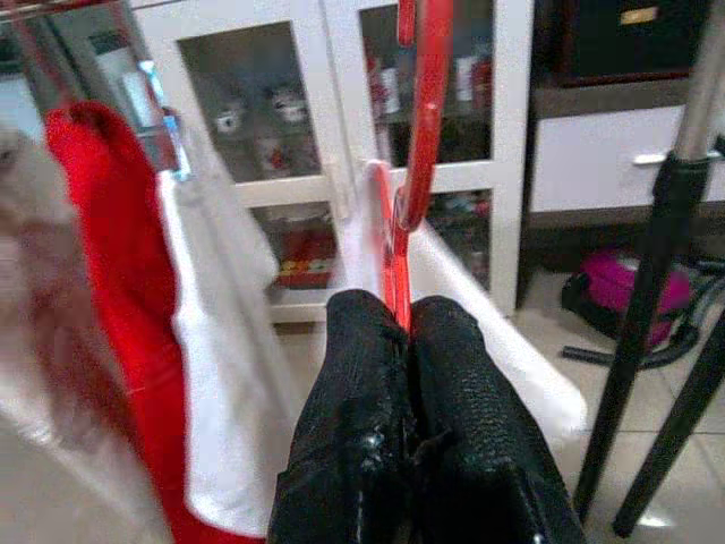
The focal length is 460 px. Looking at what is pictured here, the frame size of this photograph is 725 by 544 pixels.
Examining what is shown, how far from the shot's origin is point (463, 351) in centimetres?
7.3

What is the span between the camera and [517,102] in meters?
0.866

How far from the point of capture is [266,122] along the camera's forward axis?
39.27 inches

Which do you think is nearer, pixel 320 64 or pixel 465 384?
pixel 465 384

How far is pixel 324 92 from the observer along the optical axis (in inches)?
35.41

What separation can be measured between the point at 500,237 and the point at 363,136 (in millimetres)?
386

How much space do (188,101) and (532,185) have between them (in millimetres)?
746

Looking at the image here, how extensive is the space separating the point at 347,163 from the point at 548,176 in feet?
1.390

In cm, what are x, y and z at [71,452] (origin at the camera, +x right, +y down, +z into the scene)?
(-23.0, 14.6, 36.1)

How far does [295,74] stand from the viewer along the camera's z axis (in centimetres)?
91.1

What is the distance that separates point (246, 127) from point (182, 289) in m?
0.827

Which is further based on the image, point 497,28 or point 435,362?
point 497,28

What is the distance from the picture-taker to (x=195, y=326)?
0.260 m

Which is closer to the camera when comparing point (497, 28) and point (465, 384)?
point (465, 384)

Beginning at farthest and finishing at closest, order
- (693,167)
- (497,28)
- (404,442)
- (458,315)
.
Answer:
(497,28) > (693,167) > (458,315) > (404,442)

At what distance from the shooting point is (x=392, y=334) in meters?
0.079

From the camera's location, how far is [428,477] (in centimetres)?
6.0

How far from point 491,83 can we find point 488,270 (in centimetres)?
43.9

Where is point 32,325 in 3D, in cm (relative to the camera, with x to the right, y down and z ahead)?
(-27.6, 4.8, 38.0)

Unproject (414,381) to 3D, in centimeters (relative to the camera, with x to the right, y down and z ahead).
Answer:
(0.8, 1.9, 7.5)

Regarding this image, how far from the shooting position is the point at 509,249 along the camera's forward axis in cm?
105.9

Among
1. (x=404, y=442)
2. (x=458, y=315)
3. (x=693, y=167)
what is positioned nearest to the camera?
(x=404, y=442)

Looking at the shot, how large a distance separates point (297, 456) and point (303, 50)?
0.906 m
